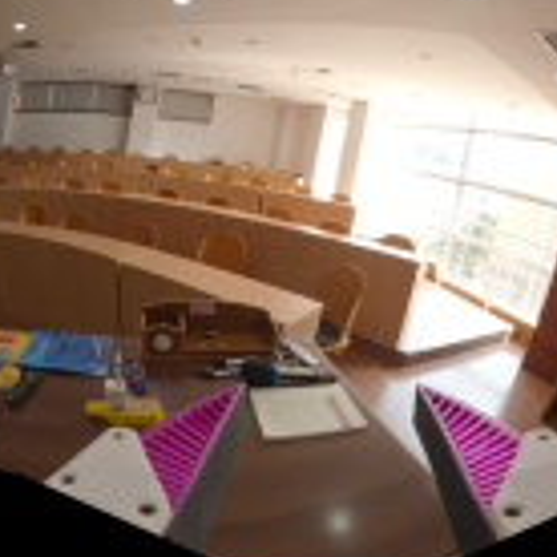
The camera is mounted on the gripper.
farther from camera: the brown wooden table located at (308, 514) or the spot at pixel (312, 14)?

spot at pixel (312, 14)

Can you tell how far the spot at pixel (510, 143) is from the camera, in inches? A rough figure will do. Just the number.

146

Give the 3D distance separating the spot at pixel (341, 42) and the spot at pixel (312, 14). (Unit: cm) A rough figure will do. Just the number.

70

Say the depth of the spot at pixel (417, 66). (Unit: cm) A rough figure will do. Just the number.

243

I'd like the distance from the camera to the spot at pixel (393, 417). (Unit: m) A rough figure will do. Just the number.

2.22

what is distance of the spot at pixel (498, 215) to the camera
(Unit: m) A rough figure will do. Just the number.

4.00

